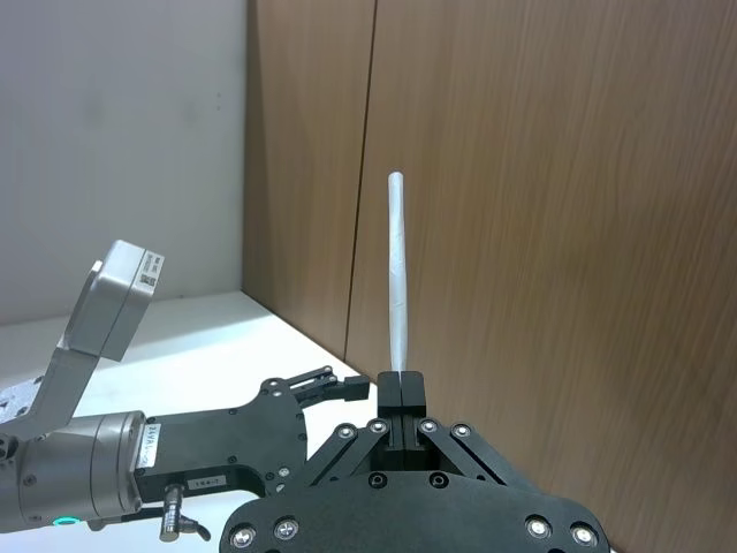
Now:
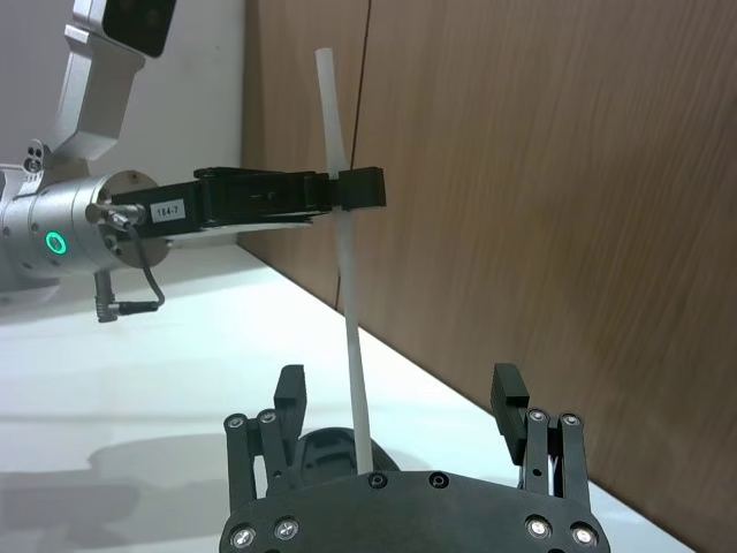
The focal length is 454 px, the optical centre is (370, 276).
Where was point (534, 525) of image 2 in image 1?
on the gripper
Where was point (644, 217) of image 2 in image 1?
[683, 269]
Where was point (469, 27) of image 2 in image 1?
[477, 69]
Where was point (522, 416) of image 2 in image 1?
on the gripper
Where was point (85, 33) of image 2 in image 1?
moved
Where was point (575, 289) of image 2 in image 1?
[607, 347]
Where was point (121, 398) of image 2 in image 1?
hidden
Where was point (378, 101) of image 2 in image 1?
[383, 146]
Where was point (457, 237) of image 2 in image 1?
[473, 288]
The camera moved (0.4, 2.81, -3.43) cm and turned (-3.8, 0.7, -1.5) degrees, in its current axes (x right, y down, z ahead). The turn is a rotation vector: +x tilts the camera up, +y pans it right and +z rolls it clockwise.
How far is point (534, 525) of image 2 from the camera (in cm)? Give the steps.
Match in image 1: it moves with the camera, so can't triangulate
Depth ~ 10.0 cm
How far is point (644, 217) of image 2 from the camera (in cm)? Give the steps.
Match in image 1: (683, 269)
Lens distortion: small
With the camera's turn undone = (683, 269) rotated by (3.8, -0.7, 1.5) degrees = (676, 247)
Parallax in x = 676 - 644 = 32 px
Pixels from centre = 676 - 370 = 306 px
Depth = (focal length * move right - pixels from centre * move ahead) / parallax = (454 * 0.4 - 306 * (-3.43)) / 32 = (181.6 - (-1049.58)) / 32 = 1231.18 / 32 = 38.5 cm
